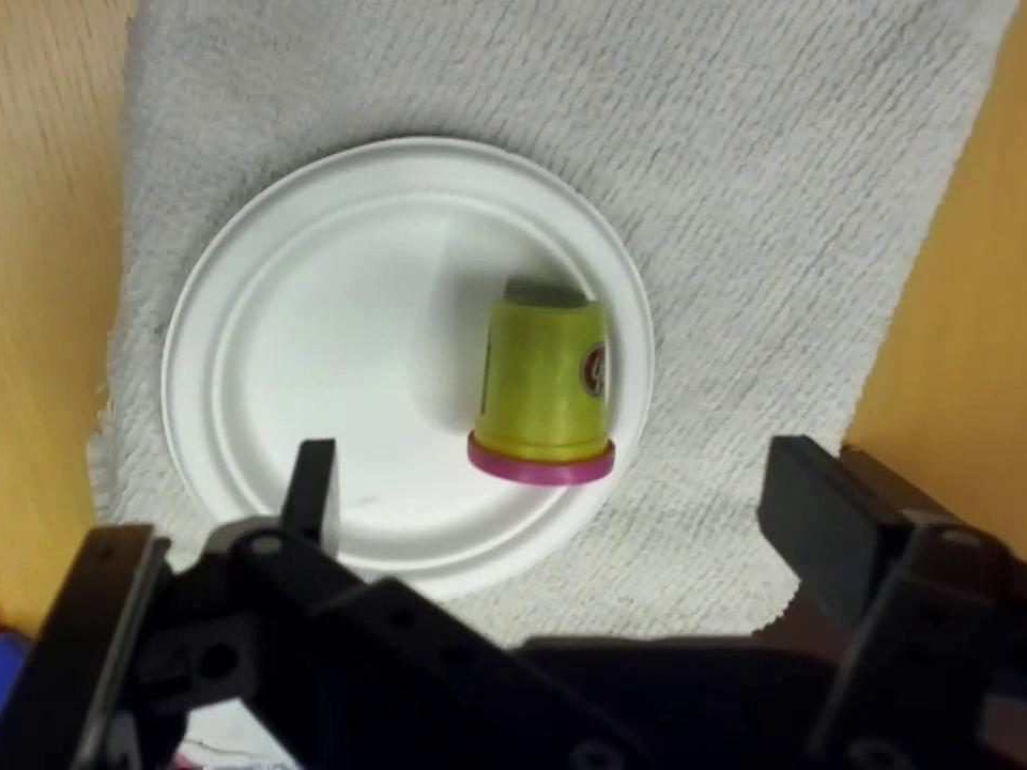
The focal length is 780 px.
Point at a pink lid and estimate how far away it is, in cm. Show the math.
Pixel: (546, 474)
Opposite edges: (468, 457), (612, 466)
Size in pixels = √((612 − 468)² + (466 − 457)²) = 144 px
Physical size ≈ 4.7 cm
Distance from the camera = focal length × physical size / size in pixels = 780 × 4.7 / 144 = 25.5 cm
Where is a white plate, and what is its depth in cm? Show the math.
Pixel: (326, 333)
Opposite edges: (192, 274), (638, 437)
Size in pixels = √((638 − 192)² + (437 − 274)²) = 475 px
Physical size ≈ 17.0 cm
Distance from the camera = focal length × physical size / size in pixels = 780 × 17.0 / 475 = 27.9 cm
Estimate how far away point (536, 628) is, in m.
0.323
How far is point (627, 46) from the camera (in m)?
0.254
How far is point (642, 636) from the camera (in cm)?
32.5
